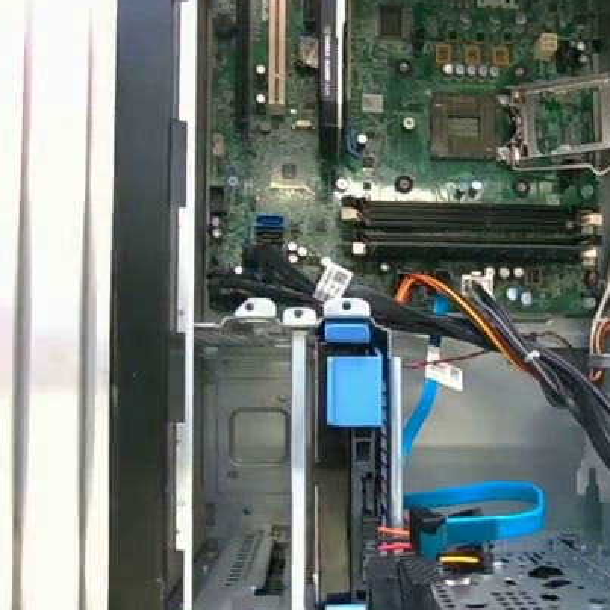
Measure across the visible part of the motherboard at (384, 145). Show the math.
Physical span ≈ 24.2 cm
Endpoints: (209, 140), (607, 152)
Span in pixels = √((607 - 209)² + (152 - 140)²) = 398 px
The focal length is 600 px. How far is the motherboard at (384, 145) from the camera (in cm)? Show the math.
Distance = focal length × physical span / span in pixels = 600 × 24.2 / 398 = 36.5 cm
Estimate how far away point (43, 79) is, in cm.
37.8
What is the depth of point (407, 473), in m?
0.385
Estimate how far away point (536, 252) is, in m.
0.359
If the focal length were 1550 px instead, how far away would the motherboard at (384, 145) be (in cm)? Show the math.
Distance = focal length × physical span / span in pixels = 1550 × 24.2 / 398 = 94.2 cm
